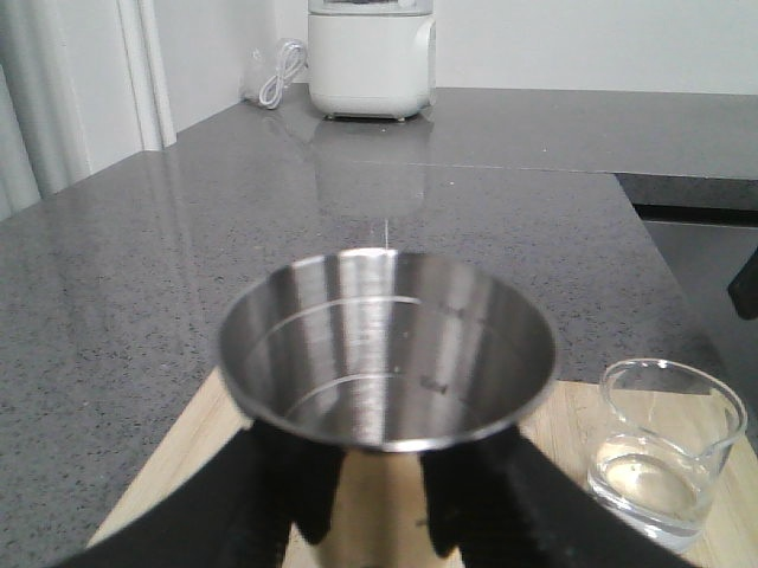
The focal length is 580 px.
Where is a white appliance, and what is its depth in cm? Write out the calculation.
Location: (370, 53)
Endpoints: (307, 60), (434, 60)
Size in pixels = 434 - 307 = 127 px
True size ≈ 20.9 cm
Depth = focal length · true size / size in pixels = 580 · 20.9 / 127 = 95.4 cm
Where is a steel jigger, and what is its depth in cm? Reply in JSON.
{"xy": [390, 355], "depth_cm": 12.2}
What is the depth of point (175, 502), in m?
0.074
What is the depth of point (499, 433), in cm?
8.1
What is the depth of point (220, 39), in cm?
101.4
